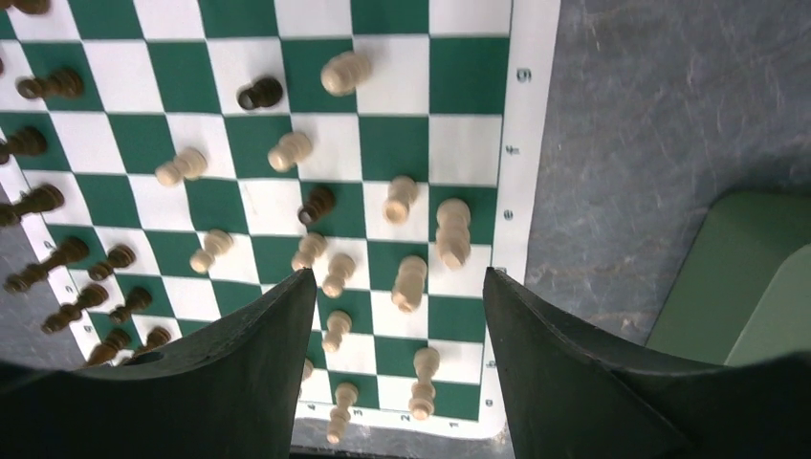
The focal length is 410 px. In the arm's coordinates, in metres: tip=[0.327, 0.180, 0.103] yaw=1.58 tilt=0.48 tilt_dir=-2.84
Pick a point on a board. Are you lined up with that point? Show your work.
Board: pixel (437, 123)
Spot straight below the gripper: (422, 195)
Gap right in the picture ≈ 0.007 m
Gap up in the picture ≈ 0.040 m
Picture right, in the arm's axes = (cos(yaw), sin(yaw)) = (cos(1.58), sin(1.58)) = (-0.009, 1.000)
Picture up, in the arm's axes = (-sin(yaw), cos(yaw)) = (-1.000, -0.009)
Move = gap right × picture right + gap up × picture up = 0.007 × (-0.009, 1.000) + 0.040 × (-1.000, -0.009) = (-0.040, 0.007) m
Goal = tip + move = (0.327, 0.180) + (-0.040, 0.007) = (0.287, 0.187) m
Length of the move = √((-0.040)² + 0.007²) = 0.041 m
Lined up (within 0.02 m)? 0.041 ≥ 0.02, so no
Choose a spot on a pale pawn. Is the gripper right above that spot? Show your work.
Pale pawn: pixel (186, 166)
Spot straight below the gripper: (422, 195)
Gap right in the picture ≈ -0.130 m
Gap up in the picture ≈ 0.017 m
Picture right, in the arm's axes = (cos(yaw), sin(yaw)) = (cos(1.58), sin(1.58)) = (-0.009, 1.000)
Picture up, in the arm's axes = (-sin(yaw), cos(yaw)) = (-1.000, -0.009)
Move = gap right × picture right + gap up × picture up = -0.130 × (-0.009, 1.000) + 0.017 × (-1.000, -0.009) = (-0.016, -0.130) m
Goal = tip + move = (0.327, 0.180) + (-0.016, -0.130) = (0.311, 0.050) m
Length of the move = √((-0.016)² + (-0.130)²) = 0.131 m
Lined up (within 0.02 m)? 0.131 ≥ 0.02, so no
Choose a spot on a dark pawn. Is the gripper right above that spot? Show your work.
Dark pawn: pixel (94, 295)
Spot straight below the gripper: (422, 195)
Gap right in the picture ≈ -0.233 m
Gap up in the picture ≈ -0.082 m
Picture right, in the arm's axes = (cos(yaw), sin(yaw)) = (cos(1.58), sin(1.58)) = (-0.009, 1.000)
Picture up, in the arm's axes = (-sin(yaw), cos(yaw)) = (-1.000, -0.009)
Move = gap right × picture right + gap up × picture up = -0.233 × (-0.009, 1.000) + (-0.082) × (-1.000, -0.009) = (0.084, -0.232) m
Goal = tip + move = (0.327, 0.180) + (0.084, -0.232) = (0.411, -0.052) m
Length of the move = √(0.084² + (-0.232)²) = 0.247 m
Lined up (within 0.02 m)? 0.247 ≥ 0.02, so no
